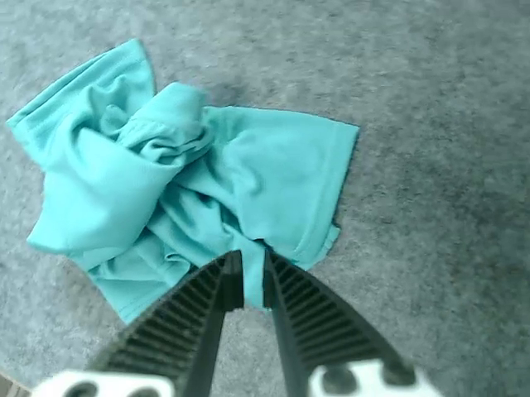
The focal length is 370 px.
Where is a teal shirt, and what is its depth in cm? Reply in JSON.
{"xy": [162, 182], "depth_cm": 22.4}
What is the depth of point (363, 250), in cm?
27.3
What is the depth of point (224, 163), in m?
0.27
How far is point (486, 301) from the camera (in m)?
0.26
